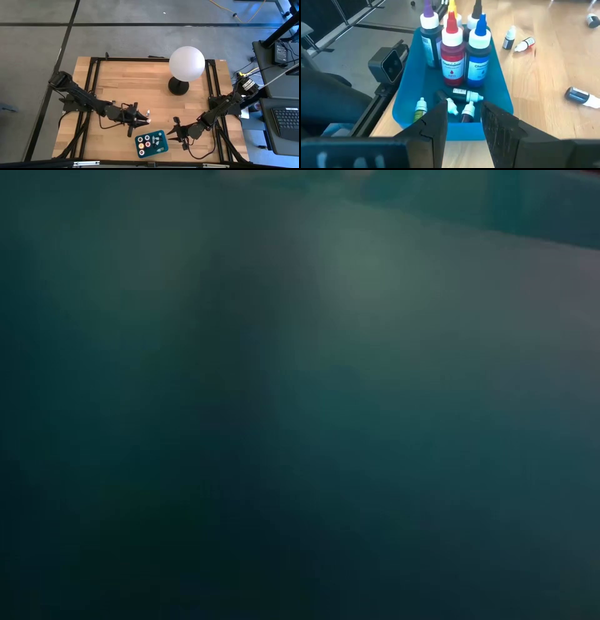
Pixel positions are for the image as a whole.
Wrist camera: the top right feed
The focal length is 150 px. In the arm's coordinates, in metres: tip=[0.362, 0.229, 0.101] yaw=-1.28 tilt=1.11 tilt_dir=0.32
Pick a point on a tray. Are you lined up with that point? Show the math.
Tray: at (406, 105)
Going straight down, the gripper lands at: (463, 157)
Gap right in the image ≈ -0.068 m
Gap up in the image ≈ 0.046 m
Image right, in the arm's axes = (cos(yaw), sin(yaw)) = (cos(-1.28), sin(-1.28)) = (0.287, -0.958)
Image up, in the arm's axes = (-sin(yaw), cos(yaw)) = (0.958, 0.287)
Move = gap right × image right + gap up × image up = -0.068 × (0.287, -0.958) + 0.046 × (0.958, 0.287) = (0.025, 0.078) m
Goal = tip + move = (0.362, 0.229) + (0.025, 0.078) = (0.387, 0.307) m
Length of the move = √(0.025² + 0.078²) = 0.082 m
Lined up (within 0.02 m)? 0.082 ≥ 0.02, so no
